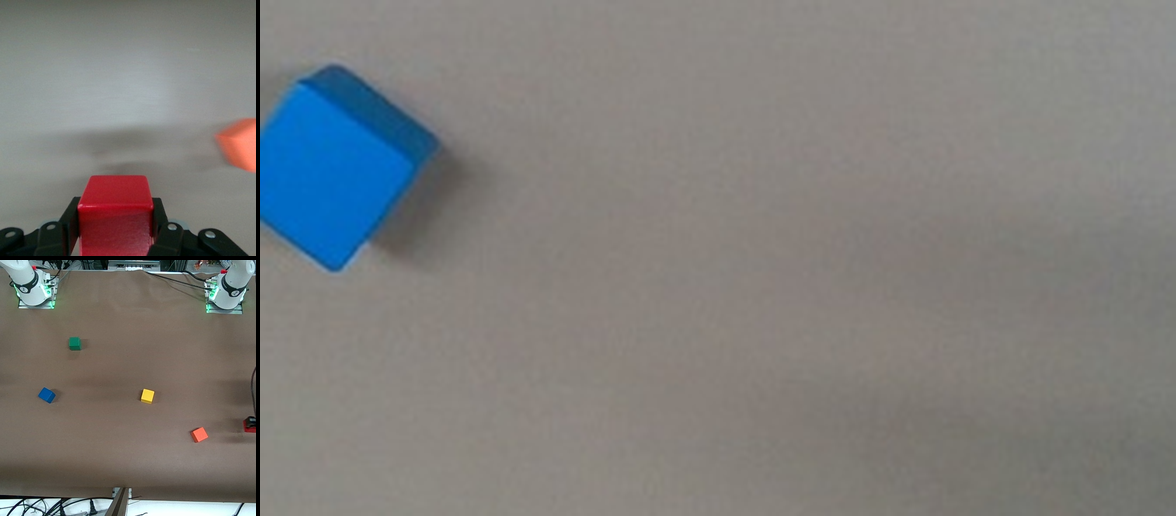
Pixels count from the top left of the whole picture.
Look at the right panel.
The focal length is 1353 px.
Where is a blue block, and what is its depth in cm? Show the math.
Position in the image: (331, 175)
Opposite edges: (277, 236), (382, 96)
Apparent size = √((382 − 277)² + (236 − 96)²) = 175 px
Actual size ≈ 6.1 cm
Distance = focal length × actual size ÷ apparent size = 1353 × 6.1 ÷ 175 = 47.2 cm
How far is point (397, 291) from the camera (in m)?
0.515
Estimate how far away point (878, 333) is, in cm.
51.4
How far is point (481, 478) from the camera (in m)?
0.527
